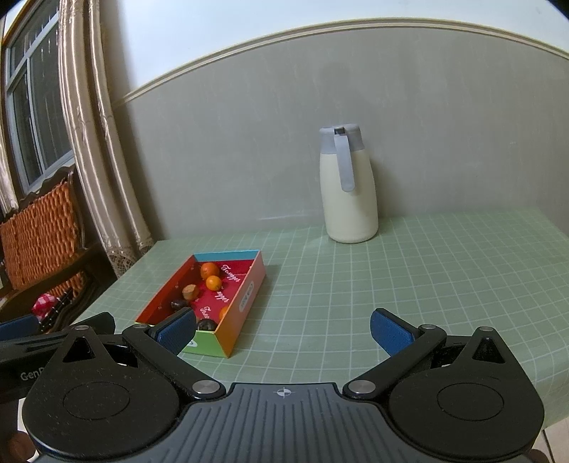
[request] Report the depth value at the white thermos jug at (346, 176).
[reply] The white thermos jug at (346, 176) sits 50 centimetres from the camera.
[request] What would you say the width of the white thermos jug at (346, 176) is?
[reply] The white thermos jug at (346, 176) is roughly 12 centimetres across.
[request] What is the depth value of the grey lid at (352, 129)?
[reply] The estimated depth of the grey lid at (352, 129) from the camera is 52 centimetres.
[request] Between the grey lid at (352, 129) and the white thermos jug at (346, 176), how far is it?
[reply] Going straight from the white thermos jug at (346, 176) to the grey lid at (352, 129) covers 11 centimetres.
